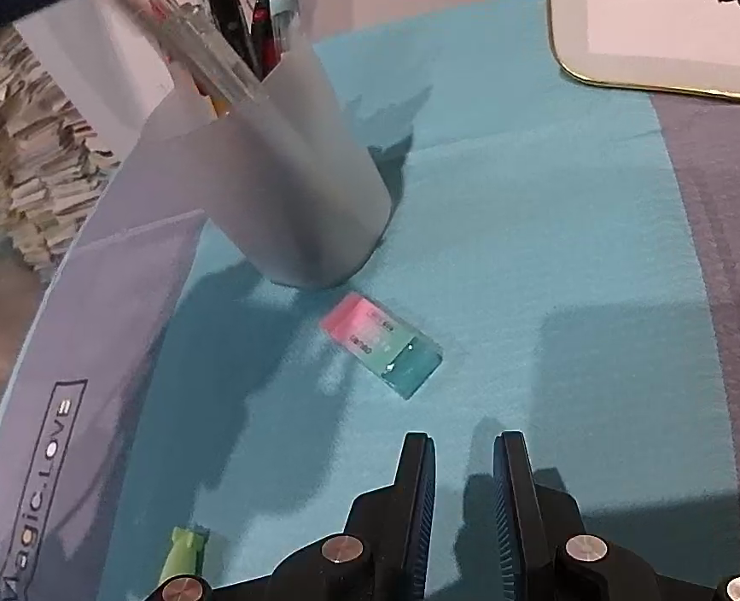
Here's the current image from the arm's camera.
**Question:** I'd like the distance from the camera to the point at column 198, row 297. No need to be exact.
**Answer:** 27 cm

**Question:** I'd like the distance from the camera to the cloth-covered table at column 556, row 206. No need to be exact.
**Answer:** 20 cm

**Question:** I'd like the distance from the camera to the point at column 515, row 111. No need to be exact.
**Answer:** 25 cm

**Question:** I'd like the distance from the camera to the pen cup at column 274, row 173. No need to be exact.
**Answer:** 18 cm

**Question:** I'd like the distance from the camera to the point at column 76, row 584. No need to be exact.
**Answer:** 20 cm

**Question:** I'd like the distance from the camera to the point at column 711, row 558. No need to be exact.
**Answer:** 11 cm

